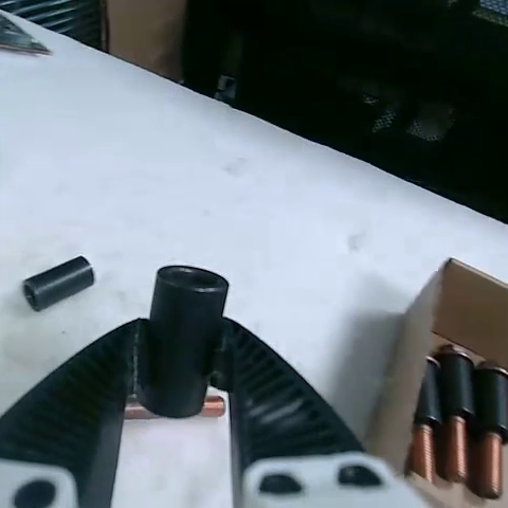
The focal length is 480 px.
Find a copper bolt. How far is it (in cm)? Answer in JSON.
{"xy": [455, 429], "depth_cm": 22.5}
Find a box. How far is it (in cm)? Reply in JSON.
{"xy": [467, 309], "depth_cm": 27.2}
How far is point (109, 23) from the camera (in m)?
1.06
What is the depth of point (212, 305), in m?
0.12
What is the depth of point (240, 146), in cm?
39.4
